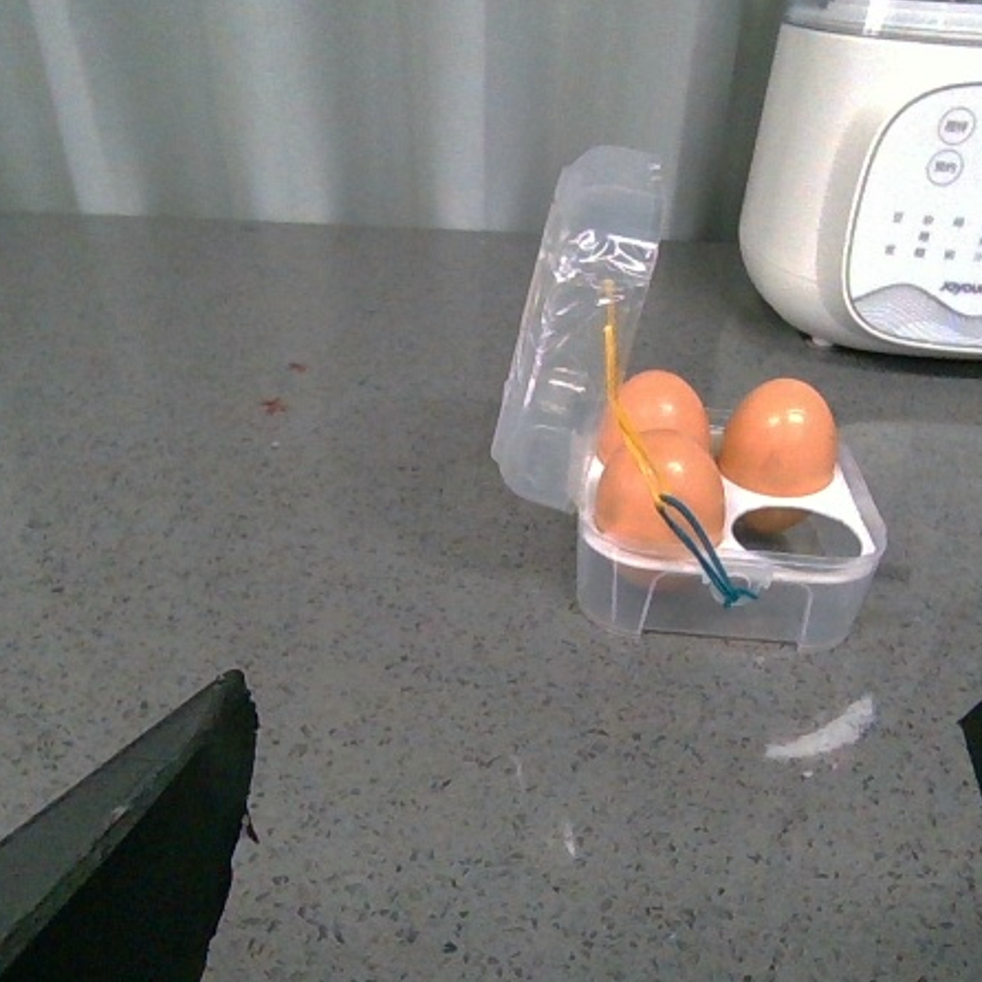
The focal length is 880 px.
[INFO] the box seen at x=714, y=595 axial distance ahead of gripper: 143 millimeters.
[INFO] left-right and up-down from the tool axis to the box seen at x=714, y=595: Right: 46 millimeters, down: 84 millimeters.
